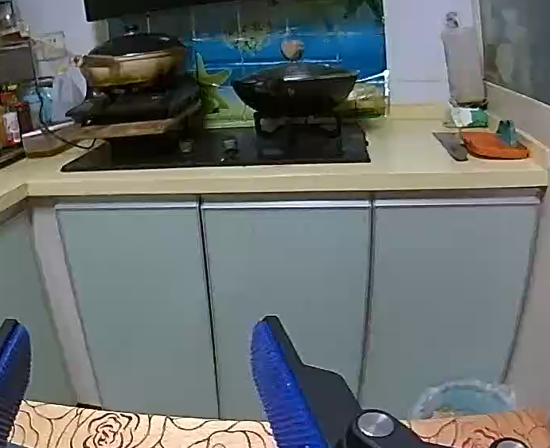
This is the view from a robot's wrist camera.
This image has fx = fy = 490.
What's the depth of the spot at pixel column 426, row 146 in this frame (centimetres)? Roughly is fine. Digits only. 113
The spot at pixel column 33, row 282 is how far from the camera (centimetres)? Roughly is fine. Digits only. 112
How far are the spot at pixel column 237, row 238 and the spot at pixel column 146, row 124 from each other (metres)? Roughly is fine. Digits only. 0.34
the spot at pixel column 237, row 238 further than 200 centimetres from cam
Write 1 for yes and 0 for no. 0
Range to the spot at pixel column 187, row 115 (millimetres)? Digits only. 1265
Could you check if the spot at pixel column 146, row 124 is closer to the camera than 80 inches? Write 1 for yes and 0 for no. 1
